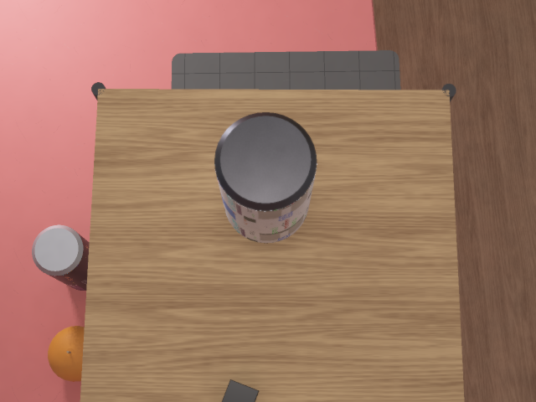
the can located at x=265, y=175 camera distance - 20.2 in
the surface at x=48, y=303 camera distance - 37.5 in
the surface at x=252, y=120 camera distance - 20.6 in
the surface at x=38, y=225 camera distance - 38.3 in
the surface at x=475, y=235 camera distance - 71.1 in
